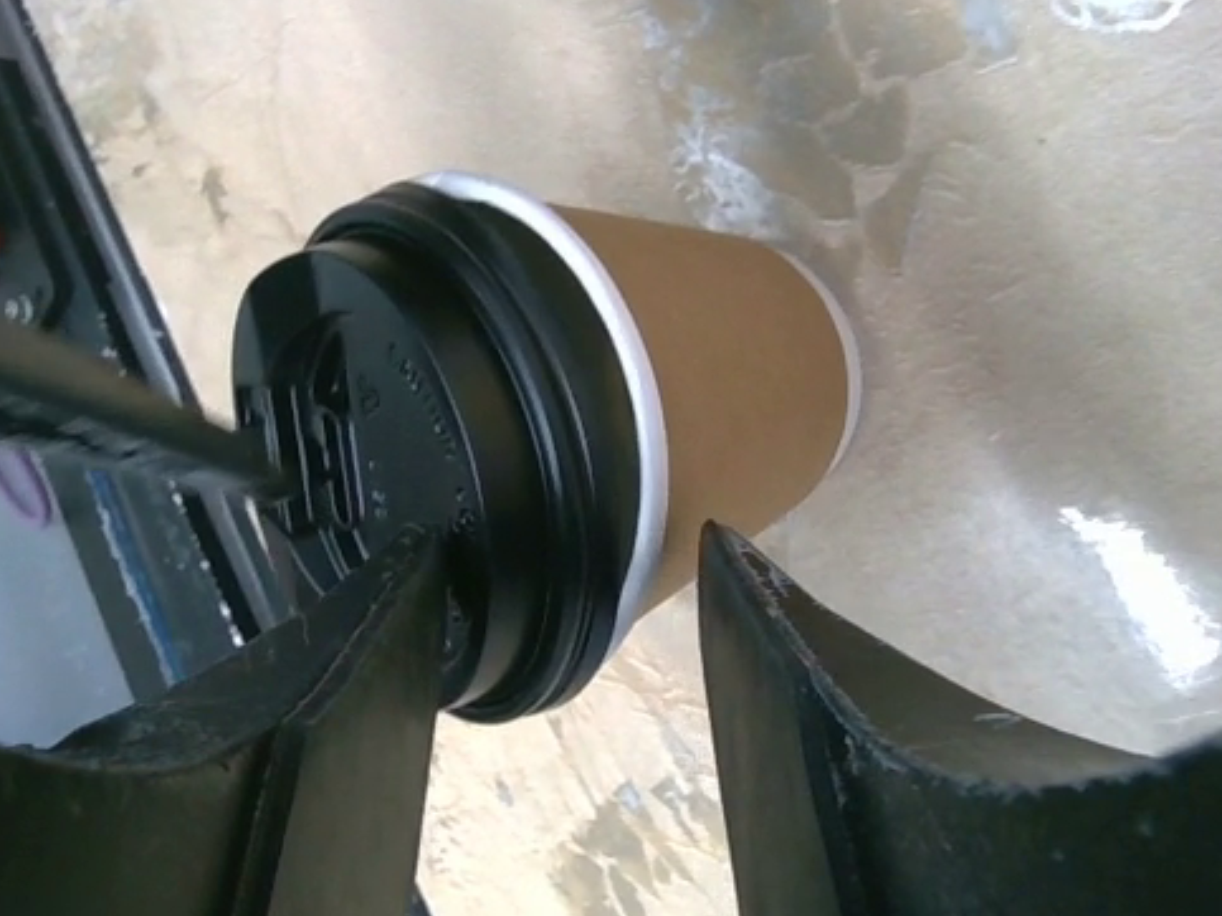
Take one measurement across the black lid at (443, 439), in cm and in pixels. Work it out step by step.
Physical span ≈ 8.3 cm
Endpoints: (373, 195), (522, 711)
Span in pixels = √((522 - 373)² + (711 - 195)²) = 537 px
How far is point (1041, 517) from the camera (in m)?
0.192
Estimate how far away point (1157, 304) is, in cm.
17.3
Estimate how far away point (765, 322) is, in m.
0.177
